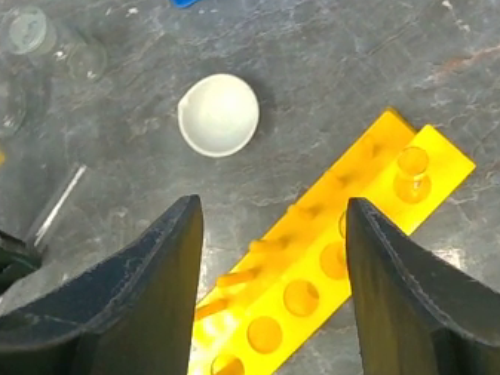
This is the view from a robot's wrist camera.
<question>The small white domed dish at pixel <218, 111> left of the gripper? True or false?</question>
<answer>true</answer>
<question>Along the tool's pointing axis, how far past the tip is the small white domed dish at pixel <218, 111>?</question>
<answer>around 23.0 cm</answer>
